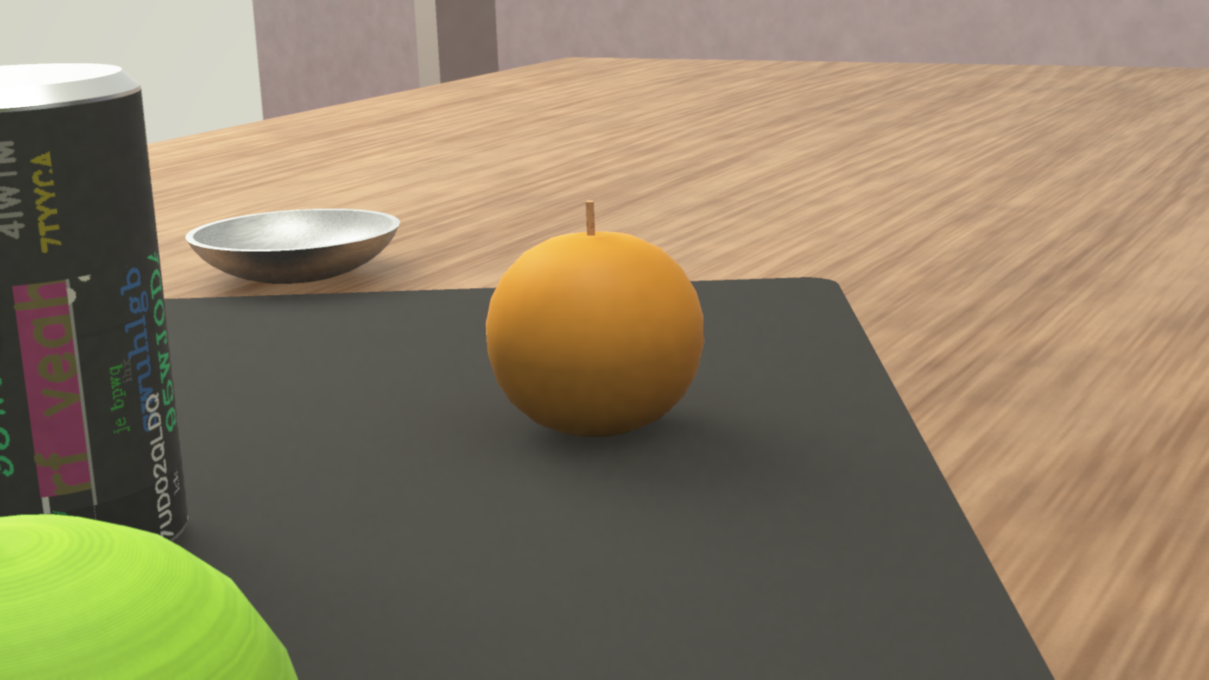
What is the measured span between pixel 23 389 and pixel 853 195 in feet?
1.845

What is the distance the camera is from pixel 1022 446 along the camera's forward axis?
48.2 cm

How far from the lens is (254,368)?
593mm

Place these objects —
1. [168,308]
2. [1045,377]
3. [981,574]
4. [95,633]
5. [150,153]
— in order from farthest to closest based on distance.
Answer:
[150,153] → [168,308] → [1045,377] → [981,574] → [95,633]

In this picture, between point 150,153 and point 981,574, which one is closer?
point 981,574

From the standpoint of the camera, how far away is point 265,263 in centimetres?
69.7

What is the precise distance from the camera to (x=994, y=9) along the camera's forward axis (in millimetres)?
3796

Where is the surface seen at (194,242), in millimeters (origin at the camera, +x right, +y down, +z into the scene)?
(-176, -42, 714)

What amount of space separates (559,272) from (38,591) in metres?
0.274

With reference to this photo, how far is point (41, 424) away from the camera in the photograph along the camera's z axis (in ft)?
1.283

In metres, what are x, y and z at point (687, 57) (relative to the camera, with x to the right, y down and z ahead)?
(0.222, -0.753, 4.433)

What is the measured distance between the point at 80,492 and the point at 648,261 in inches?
6.83

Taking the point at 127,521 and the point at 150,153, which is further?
the point at 150,153

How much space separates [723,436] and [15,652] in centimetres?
31.2

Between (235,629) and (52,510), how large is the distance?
0.184 m

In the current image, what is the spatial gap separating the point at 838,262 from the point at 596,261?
265mm

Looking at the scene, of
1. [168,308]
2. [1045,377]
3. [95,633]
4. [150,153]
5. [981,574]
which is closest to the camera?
[95,633]

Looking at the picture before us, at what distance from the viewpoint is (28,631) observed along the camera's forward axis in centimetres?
21.2

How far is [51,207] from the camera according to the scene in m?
0.381

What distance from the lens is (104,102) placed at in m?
0.388

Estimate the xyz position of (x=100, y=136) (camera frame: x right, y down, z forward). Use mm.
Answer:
(-117, -47, 388)

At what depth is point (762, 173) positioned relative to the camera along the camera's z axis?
0.951 metres
